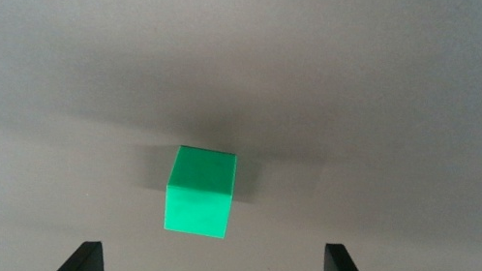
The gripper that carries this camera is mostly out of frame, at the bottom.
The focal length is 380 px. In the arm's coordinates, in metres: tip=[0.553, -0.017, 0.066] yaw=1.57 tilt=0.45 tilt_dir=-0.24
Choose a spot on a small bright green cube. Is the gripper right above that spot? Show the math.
Small bright green cube: at (199, 189)
Going straight down, the gripper lands at: (226, 204)
Error right in the image ≈ -0.014 m
Error up in the image ≈ 0.008 m
Image right, in the arm's axes = (cos(yaw), sin(yaw)) = (cos(1.57), sin(1.57)) = (0.001, 1.000)
Image up, in the arm's axes = (-sin(yaw), cos(yaw)) = (-1.000, 0.001)
Move = error right × image right + error up × image up = -0.014 × (0.001, 1.000) + 0.008 × (-1.000, 0.001) = (-0.008, -0.014) m
Goal = tip + move = (0.553, -0.017) + (-0.008, -0.014) = (0.545, -0.031) m
Length of the move = √((-0.008)² + (-0.014)²) = 0.016 m
Lined up (within 0.02 m)? 0.016 < 0.02, so yes
